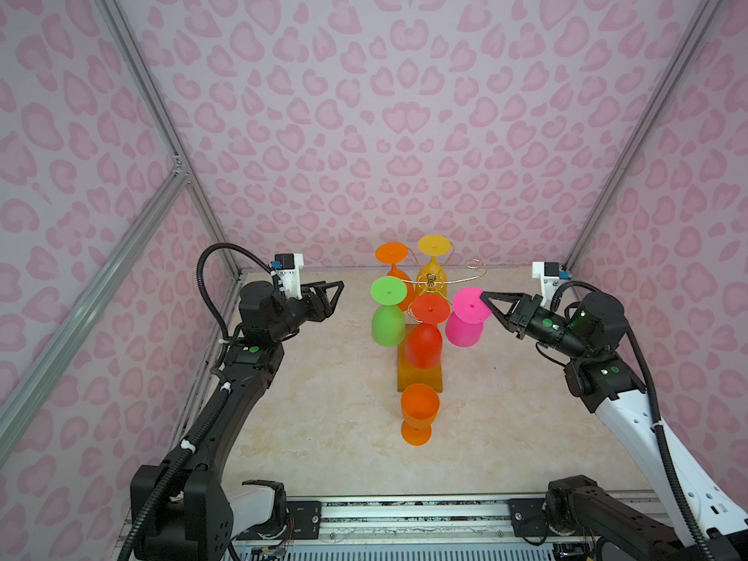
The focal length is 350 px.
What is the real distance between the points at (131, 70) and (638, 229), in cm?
128.9
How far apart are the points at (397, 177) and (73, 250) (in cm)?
75.4
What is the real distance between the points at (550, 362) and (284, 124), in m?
0.83
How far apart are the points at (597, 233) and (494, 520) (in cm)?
88.7
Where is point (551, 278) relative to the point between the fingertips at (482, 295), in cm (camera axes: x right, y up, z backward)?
11.4, 3.0, 3.9
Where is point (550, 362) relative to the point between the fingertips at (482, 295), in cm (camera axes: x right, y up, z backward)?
10.1, -11.8, 6.4
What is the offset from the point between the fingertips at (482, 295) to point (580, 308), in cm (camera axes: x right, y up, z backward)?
11.3, -2.2, 13.6
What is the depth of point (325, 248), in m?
1.20
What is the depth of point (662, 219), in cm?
86.8
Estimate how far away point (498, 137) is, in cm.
92.8
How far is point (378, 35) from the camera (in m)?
0.76
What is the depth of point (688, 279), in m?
0.80
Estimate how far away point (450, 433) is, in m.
0.87
